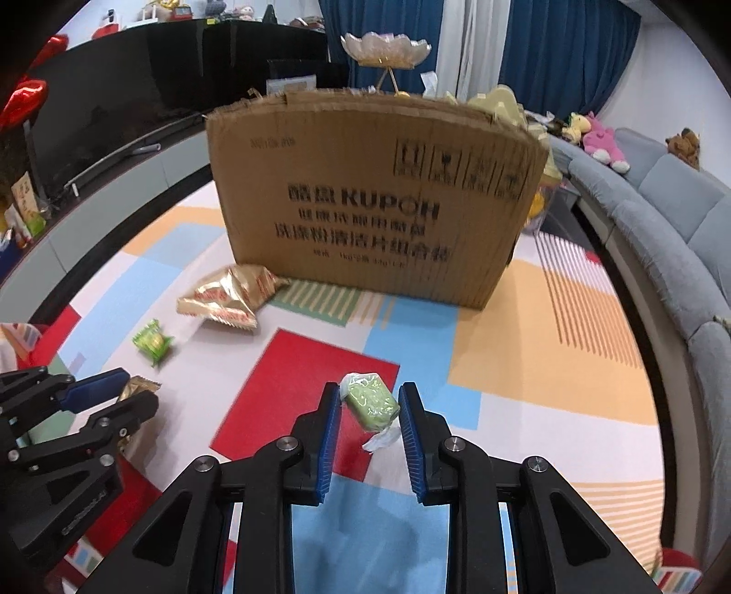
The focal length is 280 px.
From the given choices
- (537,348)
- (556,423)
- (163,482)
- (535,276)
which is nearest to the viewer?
(163,482)

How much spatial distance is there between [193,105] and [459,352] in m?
1.943

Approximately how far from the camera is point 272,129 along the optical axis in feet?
0.467

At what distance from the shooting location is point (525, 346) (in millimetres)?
213

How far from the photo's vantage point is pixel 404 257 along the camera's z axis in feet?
0.680

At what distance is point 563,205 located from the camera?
472 mm

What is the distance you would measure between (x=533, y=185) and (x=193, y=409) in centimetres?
26.8

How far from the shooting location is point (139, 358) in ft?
0.584

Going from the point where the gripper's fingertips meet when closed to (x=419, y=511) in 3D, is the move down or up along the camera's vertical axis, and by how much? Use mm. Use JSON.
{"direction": "down", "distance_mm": 75}

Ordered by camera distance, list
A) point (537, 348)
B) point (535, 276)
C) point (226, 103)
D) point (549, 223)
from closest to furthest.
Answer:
point (537, 348) < point (535, 276) < point (549, 223) < point (226, 103)

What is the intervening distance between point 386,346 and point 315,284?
87 mm

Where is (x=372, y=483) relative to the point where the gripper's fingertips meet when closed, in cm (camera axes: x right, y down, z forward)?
(0.0, 6.0, 1.1)

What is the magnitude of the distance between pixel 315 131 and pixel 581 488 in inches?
11.76

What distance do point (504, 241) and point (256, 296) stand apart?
0.629 ft

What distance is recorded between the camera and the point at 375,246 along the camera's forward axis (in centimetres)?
20.4

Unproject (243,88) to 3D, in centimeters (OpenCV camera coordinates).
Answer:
(-77.6, -138.6, 118.0)

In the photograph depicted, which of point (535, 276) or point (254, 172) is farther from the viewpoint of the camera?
point (535, 276)

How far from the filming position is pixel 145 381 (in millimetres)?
136

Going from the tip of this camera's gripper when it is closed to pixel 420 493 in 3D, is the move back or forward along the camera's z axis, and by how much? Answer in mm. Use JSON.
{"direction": "back", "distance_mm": 66}

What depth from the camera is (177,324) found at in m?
0.205

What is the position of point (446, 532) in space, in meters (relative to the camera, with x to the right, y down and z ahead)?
(0.044, 0.124, 0.120)

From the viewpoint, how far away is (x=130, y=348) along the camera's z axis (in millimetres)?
183

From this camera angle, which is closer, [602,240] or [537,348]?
[537,348]

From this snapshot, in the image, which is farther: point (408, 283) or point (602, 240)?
point (602, 240)

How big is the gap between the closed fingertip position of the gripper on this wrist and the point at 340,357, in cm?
7.3

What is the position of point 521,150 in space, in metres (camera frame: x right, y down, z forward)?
(0.089, -0.096, 0.127)

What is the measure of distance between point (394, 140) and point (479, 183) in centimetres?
5.8
